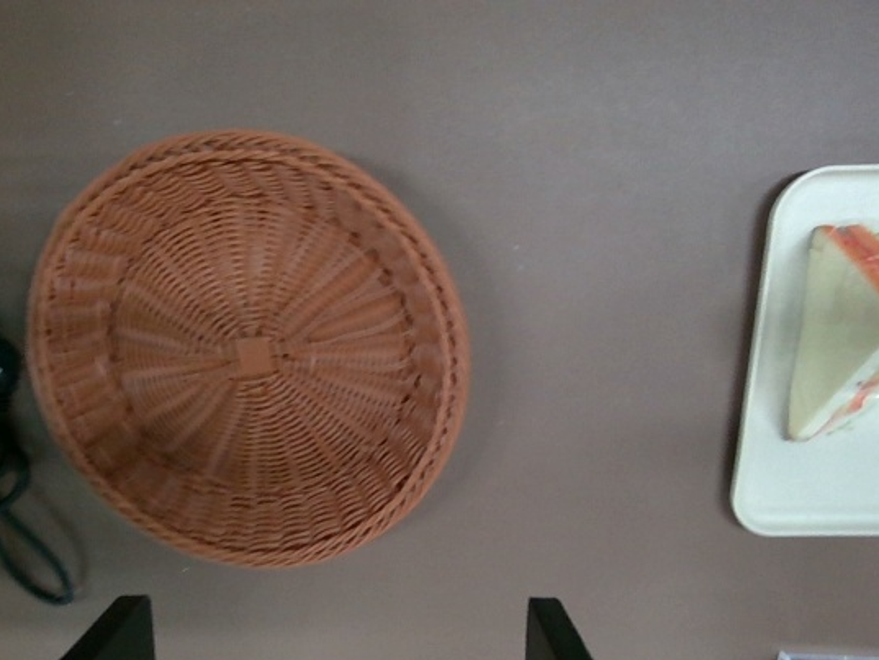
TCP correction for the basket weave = left: 89 millimetres and up: 51 millimetres
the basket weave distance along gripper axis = 300 millimetres
